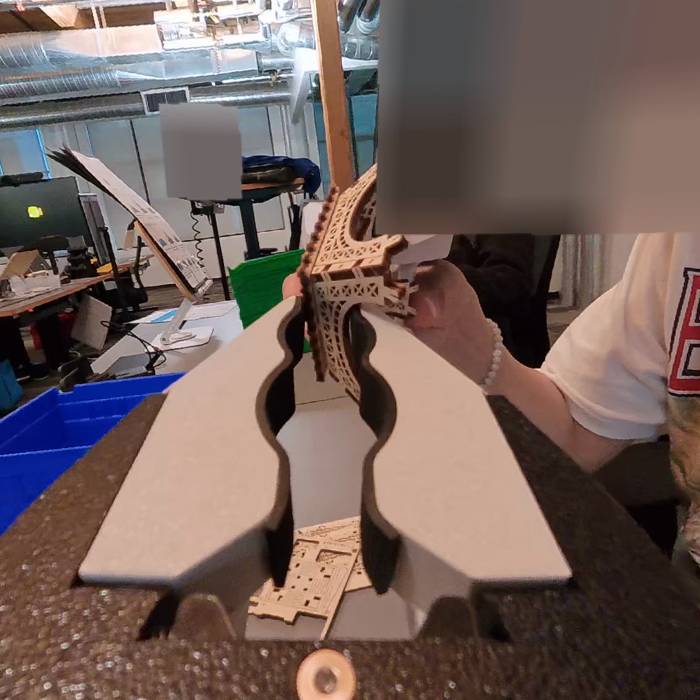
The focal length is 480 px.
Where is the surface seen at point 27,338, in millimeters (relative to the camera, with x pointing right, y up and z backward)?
(-3334, 91, -4803)

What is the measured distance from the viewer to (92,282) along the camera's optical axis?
12.949 feet

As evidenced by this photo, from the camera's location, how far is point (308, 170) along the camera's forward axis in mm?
2917

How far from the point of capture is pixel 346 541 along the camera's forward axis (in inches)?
17.34

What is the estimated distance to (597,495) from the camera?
7.7 cm

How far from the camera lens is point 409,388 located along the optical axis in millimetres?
98

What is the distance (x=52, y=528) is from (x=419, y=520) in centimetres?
5.4

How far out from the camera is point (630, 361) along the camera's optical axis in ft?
1.266

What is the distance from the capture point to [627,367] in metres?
0.390

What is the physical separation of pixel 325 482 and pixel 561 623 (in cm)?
49.9

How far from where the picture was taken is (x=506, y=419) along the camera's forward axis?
91mm

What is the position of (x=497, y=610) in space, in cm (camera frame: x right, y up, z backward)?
(1.9, -3.4, -6.1)

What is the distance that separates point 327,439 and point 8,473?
1.188 ft

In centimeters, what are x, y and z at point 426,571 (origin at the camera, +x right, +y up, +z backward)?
(1.1, -3.2, -6.8)

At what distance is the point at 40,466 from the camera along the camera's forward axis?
46.4 centimetres
